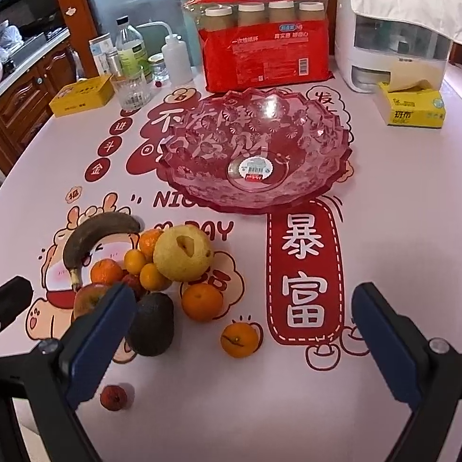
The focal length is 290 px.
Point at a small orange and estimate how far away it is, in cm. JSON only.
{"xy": [200, 300], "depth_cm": 30.3}
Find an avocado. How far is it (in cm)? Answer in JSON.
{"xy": [151, 332], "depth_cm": 26.9}
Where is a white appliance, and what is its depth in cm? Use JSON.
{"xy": [401, 21], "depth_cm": 40.3}
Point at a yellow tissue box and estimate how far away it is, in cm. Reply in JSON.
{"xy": [87, 94], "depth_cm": 63.5}
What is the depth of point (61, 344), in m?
0.071
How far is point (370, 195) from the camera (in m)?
0.412
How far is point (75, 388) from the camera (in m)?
0.062
